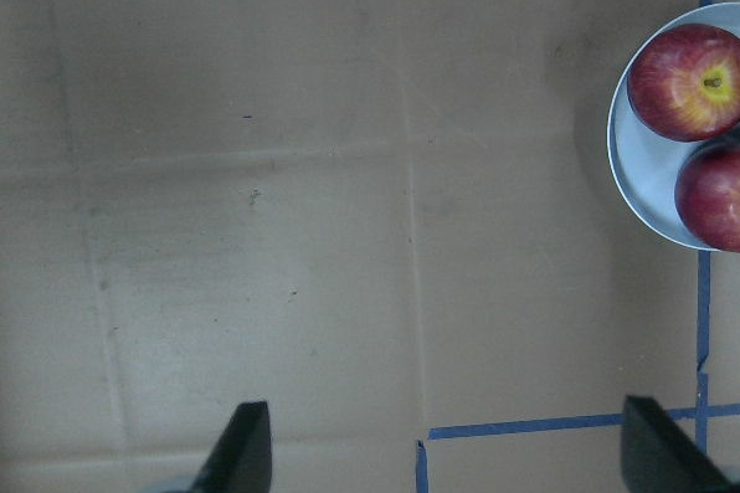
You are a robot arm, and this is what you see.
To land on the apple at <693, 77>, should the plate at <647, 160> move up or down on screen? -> Up
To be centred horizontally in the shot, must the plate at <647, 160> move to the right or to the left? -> Left
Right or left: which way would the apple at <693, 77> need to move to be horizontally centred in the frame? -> Left
